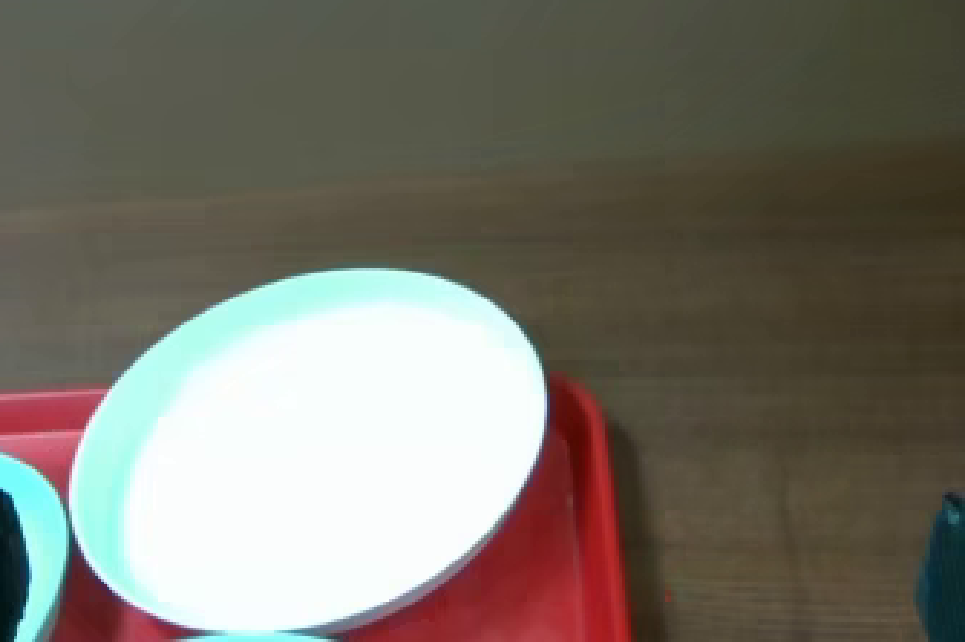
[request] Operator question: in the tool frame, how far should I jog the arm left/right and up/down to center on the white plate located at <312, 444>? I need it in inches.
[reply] Left 2.7 inches and down 7.4 inches
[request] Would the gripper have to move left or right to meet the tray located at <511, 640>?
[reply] Right
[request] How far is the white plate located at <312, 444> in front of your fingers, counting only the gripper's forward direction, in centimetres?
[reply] Roughly 24.2 centimetres
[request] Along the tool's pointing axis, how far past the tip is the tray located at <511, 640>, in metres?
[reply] Roughly 0.140 metres
